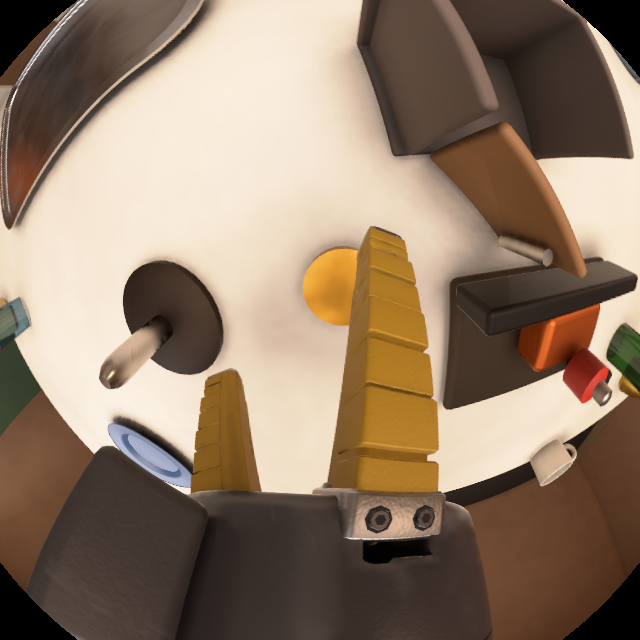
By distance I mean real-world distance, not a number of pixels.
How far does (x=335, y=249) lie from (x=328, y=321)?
52 mm

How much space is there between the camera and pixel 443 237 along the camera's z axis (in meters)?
0.151

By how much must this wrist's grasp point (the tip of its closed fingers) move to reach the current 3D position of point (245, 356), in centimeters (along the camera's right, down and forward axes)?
(-7.3, 0.8, 6.9)

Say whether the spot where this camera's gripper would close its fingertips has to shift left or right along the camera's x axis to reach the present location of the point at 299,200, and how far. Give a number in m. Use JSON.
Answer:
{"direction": "left", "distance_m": 0.020}

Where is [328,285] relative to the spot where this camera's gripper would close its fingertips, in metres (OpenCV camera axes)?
(-0.001, -0.048, 0.023)

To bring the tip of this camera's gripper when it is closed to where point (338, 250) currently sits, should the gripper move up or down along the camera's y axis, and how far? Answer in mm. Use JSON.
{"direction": "up", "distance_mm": 69}

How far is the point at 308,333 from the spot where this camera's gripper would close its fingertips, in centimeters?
5.8

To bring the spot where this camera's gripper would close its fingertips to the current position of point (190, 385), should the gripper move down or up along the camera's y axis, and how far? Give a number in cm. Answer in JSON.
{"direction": "down", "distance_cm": 4.7}

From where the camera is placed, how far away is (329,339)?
195mm

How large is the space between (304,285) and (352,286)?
0.107ft

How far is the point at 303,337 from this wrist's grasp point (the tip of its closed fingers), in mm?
61

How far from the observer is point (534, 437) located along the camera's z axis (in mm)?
266

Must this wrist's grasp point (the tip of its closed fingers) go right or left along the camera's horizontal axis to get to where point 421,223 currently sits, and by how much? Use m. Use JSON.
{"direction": "right", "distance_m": 0.064}

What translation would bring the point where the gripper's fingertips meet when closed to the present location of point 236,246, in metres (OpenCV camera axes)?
(-0.068, -0.078, 0.025)

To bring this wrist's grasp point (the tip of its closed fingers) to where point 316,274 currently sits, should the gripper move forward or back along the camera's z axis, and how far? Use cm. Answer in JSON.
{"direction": "forward", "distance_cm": 2.0}

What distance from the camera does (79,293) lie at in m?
0.190

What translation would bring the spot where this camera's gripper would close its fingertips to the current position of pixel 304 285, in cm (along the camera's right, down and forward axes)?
(-1.7, -4.8, 2.4)

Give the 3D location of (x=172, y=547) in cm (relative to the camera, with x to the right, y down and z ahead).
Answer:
(-2.2, 3.3, 1.9)

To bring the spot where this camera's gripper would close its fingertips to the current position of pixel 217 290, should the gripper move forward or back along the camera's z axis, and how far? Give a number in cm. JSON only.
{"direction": "forward", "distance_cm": 4.2}

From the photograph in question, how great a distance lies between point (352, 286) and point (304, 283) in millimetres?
32
